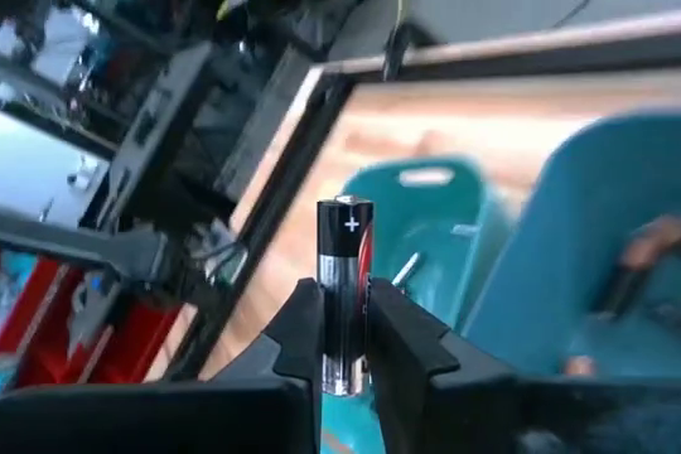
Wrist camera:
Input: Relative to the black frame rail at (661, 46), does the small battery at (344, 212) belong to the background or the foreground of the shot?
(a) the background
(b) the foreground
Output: b
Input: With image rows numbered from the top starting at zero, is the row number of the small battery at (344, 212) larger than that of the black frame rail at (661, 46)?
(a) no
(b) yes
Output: b
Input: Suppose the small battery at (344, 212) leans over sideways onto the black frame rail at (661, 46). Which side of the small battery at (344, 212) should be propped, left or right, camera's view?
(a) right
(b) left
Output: a
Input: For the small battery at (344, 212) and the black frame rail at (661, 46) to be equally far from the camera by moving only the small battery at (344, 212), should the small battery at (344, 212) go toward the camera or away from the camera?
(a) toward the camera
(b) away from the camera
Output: b
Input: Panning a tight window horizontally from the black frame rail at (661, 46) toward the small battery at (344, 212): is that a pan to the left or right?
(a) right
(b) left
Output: b
